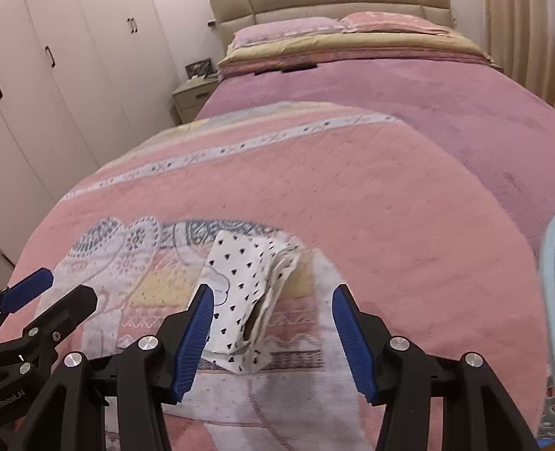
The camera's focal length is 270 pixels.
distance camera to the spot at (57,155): 0.845 meters.
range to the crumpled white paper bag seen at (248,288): 0.155 meters.
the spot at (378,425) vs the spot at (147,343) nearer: The spot at (147,343).
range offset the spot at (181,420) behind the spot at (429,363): 0.048 meters.
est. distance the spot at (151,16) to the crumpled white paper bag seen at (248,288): 2.368 meters.
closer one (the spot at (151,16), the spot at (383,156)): The spot at (383,156).
